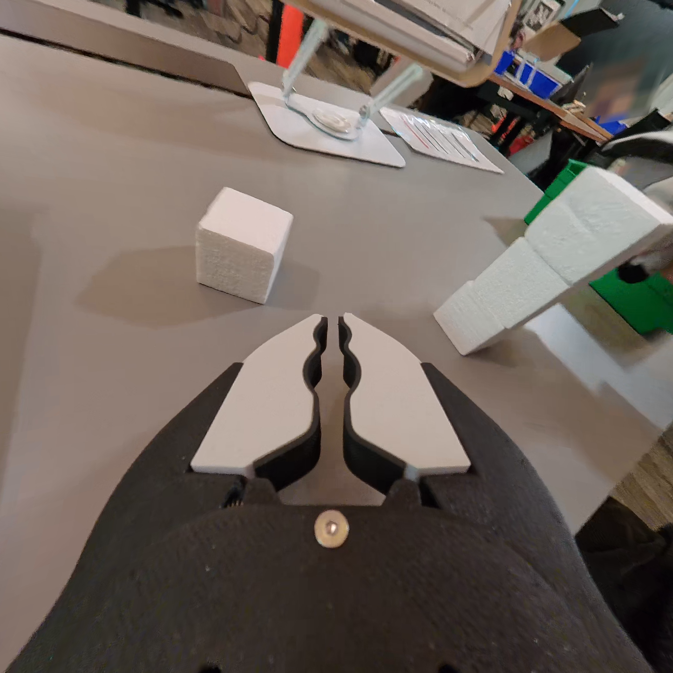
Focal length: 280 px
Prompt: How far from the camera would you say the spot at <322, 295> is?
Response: 238 millimeters

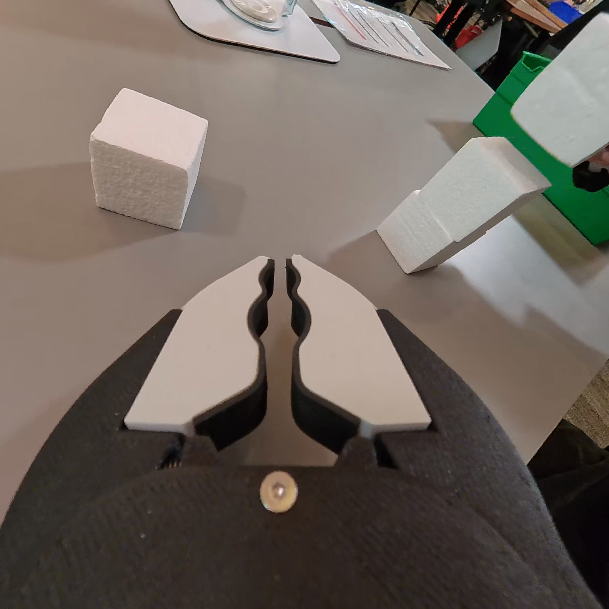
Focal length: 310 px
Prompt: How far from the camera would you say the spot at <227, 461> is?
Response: 147 millimeters

